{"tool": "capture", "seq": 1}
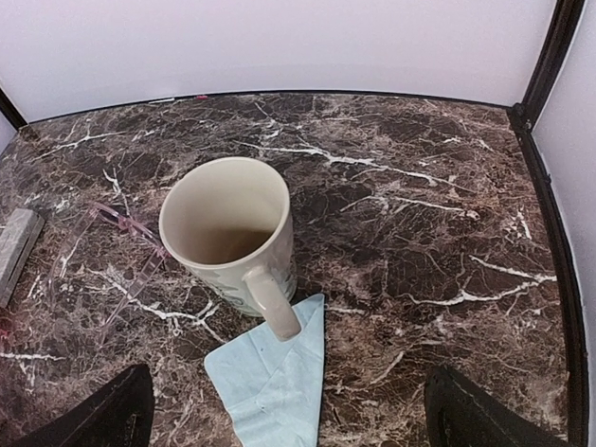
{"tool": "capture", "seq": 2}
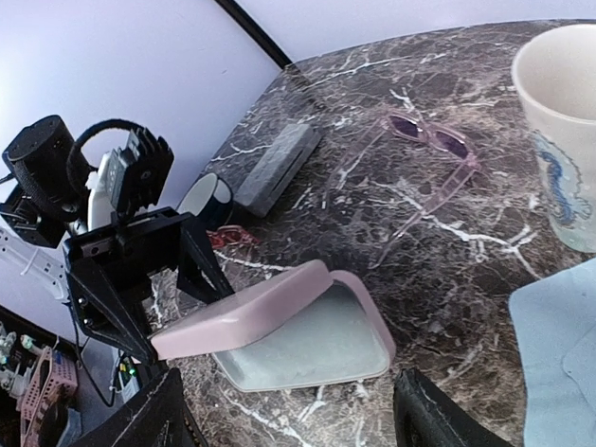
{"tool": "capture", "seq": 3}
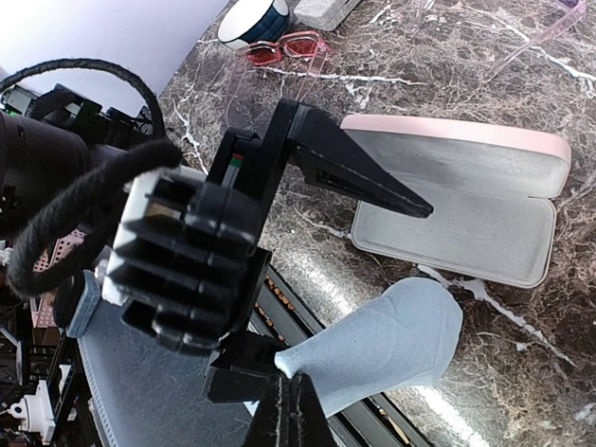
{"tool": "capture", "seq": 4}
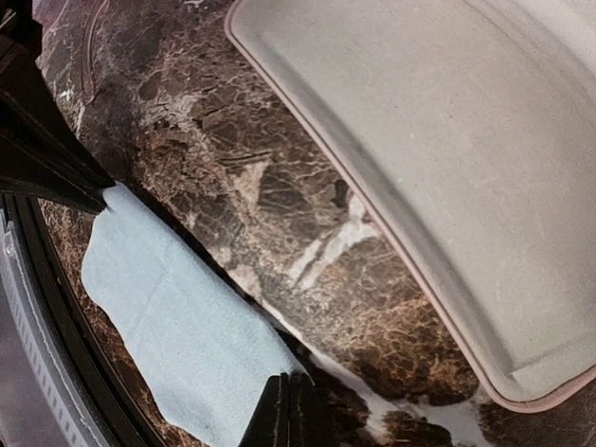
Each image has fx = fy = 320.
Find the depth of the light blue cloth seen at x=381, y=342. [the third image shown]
122 mm.

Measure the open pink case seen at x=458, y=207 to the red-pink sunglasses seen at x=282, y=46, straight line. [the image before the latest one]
301 mm.

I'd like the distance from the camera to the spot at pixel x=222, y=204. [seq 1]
259 mm.

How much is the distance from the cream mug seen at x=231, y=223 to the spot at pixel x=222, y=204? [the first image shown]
23 mm.

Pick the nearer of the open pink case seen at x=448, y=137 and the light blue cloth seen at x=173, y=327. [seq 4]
The open pink case.

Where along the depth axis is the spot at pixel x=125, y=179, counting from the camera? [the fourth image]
144 mm.

